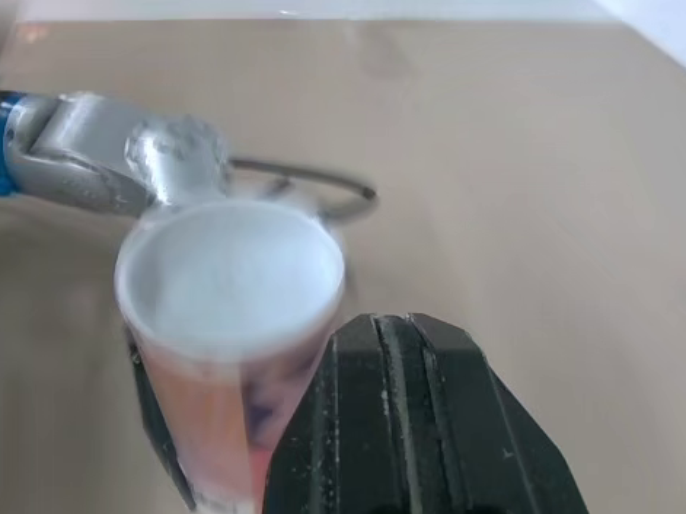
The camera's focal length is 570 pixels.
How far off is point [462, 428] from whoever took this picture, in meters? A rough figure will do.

0.06 m

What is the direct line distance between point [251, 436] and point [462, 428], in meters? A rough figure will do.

0.13 m

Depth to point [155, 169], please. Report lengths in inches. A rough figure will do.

12 in

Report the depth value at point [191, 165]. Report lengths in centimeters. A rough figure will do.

30 cm

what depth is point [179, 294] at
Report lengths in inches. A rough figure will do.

7 in

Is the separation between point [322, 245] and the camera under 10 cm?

no

